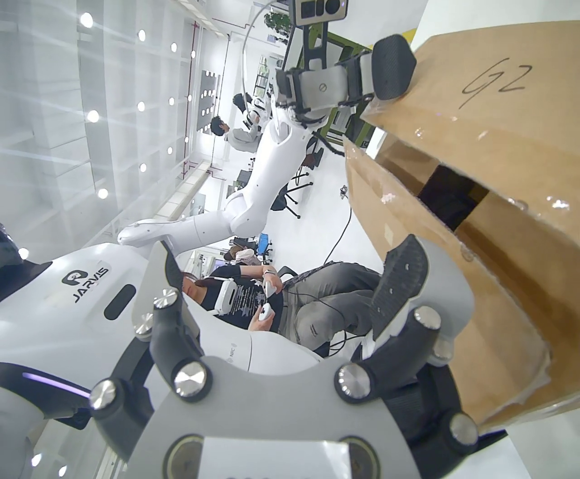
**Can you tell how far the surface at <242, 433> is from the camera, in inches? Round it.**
2 in.

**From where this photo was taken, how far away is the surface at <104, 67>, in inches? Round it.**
142 in from the camera.

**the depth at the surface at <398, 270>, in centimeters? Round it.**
Estimated at 9 cm.

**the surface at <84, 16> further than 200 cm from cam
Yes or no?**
yes

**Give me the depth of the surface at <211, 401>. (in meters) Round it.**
Depth: 0.05 m.

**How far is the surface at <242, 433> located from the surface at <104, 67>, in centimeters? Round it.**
I get 574 cm.

